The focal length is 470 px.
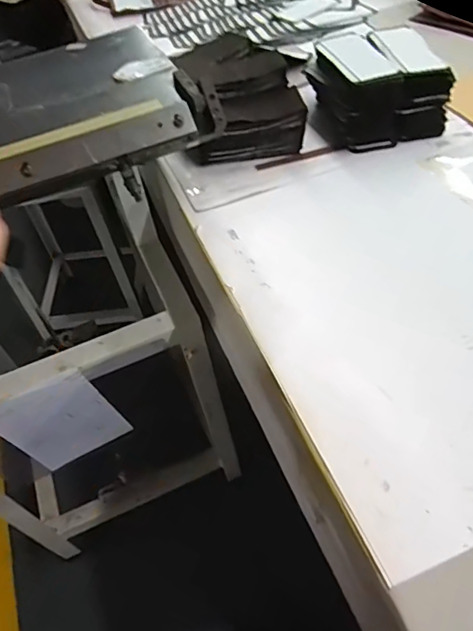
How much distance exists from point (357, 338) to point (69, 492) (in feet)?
2.603

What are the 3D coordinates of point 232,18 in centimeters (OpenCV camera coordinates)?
(-0.9, -62.8, 100.0)

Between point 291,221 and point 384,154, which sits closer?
point 291,221

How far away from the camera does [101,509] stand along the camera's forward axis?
0.987 m

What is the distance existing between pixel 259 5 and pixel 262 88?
47.5cm

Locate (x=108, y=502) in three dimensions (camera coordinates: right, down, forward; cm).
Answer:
(-26.8, 39.1, 99.1)

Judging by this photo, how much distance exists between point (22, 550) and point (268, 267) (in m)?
0.911

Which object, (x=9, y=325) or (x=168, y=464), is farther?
(x=9, y=325)

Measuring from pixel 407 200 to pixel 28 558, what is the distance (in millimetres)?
1065

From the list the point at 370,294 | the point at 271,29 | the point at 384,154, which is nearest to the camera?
the point at 370,294

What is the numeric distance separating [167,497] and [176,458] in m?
0.259

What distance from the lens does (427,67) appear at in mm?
643

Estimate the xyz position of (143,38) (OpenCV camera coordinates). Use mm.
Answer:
(-145, -431, 736)

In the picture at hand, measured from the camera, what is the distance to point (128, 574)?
3.775ft

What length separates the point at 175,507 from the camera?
1.222 metres

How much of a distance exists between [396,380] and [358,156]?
0.365 meters

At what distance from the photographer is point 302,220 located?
0.611 meters

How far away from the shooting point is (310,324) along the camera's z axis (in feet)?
1.706

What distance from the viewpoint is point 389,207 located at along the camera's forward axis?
24.03 inches

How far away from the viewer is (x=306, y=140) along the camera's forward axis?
70.6cm

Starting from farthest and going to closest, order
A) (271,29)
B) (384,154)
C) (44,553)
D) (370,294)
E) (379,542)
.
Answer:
1. (44,553)
2. (271,29)
3. (384,154)
4. (370,294)
5. (379,542)

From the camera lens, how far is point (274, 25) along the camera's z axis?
962mm

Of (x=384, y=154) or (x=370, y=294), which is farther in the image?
(x=384, y=154)
